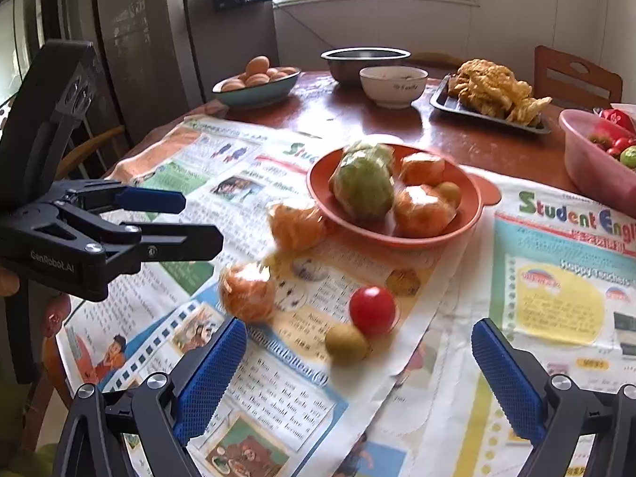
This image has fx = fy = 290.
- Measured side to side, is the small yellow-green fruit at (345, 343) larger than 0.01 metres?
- Yes.
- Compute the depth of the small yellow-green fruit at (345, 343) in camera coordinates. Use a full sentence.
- Relative to the camera, the small yellow-green fruit at (345, 343) sits at a depth of 0.149 metres.
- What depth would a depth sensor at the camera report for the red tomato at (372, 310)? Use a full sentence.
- The distance from the camera to the red tomato at (372, 310) is 0.160 metres.
